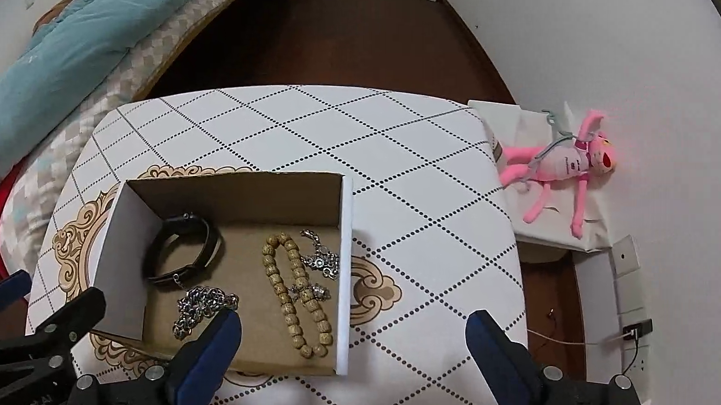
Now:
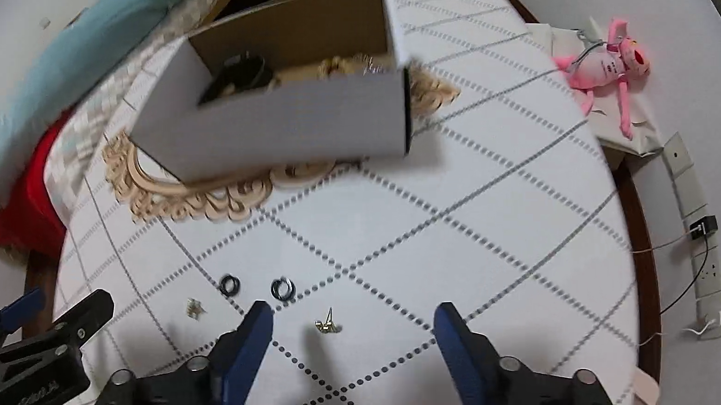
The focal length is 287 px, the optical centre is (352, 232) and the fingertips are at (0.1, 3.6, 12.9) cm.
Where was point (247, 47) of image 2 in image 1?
[191, 204]
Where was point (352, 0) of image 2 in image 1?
[308, 183]
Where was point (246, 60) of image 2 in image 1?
[190, 219]
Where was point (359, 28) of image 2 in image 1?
[312, 204]
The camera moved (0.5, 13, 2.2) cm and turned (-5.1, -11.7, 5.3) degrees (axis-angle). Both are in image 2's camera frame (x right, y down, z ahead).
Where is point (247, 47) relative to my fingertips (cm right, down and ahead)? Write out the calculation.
In image 1: (191, 204)
Lens distortion: too large to triangulate
Estimated depth ≈ 19.9 cm
Right of the camera ≈ -9.2 cm
Down from the camera ≈ -16.1 cm
From the fingertips = (right, down, depth) − fingertips = (-9.2, -16.1, 19.9) − (0.1, 3.6, 12.9) = (-9.3, -19.7, 7.0) cm
If I closed now, would that point be between the fingertips? no
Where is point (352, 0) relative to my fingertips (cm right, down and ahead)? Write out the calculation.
In image 1: (308, 183)
Lens distortion: too large to triangulate
Estimated depth ≈ 16.4 cm
Right of the camera ≈ 0.0 cm
Down from the camera ≈ -17.6 cm
From the fingertips = (right, down, depth) − fingertips = (0.0, -17.6, 16.4) − (0.1, 3.6, 12.9) = (-0.1, -21.2, 3.5) cm
If I closed now, would that point be between the fingertips? no
